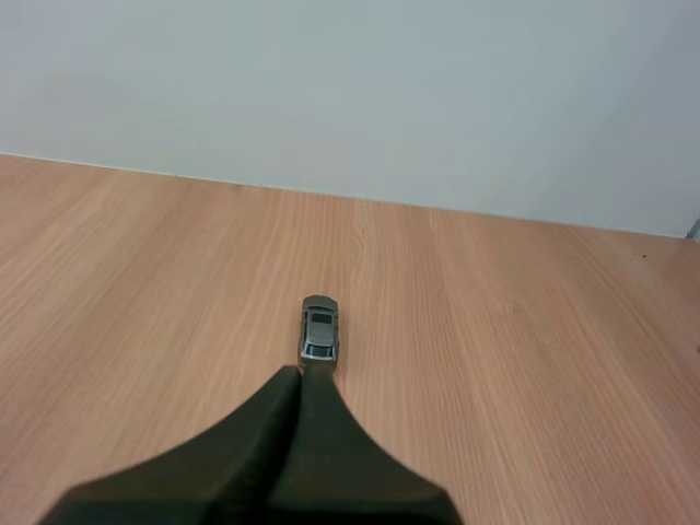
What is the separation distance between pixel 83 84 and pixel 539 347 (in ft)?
1.597

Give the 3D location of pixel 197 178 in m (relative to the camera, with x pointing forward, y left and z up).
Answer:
(0.475, 0.174, 0.099)

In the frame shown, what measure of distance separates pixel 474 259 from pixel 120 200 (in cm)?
35.3

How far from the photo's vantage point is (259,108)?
0.430m

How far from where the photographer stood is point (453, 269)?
0.396 meters

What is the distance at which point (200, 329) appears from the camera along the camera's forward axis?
0.968 feet

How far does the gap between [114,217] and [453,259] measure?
0.322 meters

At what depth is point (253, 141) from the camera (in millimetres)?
451

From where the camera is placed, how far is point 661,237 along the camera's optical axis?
50.8 cm

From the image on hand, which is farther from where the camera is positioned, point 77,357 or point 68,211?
point 68,211

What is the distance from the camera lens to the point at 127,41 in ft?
1.288

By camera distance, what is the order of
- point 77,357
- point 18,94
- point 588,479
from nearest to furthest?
point 588,479
point 77,357
point 18,94

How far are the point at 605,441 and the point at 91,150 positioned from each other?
0.541m

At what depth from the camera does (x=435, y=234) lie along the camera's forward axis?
1.457 feet

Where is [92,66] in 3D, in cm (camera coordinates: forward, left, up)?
(40.6, 25.2, 19.5)

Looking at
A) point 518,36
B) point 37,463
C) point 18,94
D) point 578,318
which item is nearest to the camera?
point 37,463

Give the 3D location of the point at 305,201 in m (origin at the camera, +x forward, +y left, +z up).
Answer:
(0.465, 0.051, 0.071)

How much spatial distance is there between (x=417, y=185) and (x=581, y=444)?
1.000ft

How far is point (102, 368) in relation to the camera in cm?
25.9

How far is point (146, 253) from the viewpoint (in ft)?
1.165

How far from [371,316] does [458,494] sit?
0.140 m

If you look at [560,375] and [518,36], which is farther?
[518,36]

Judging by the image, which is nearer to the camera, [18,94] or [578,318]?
[578,318]
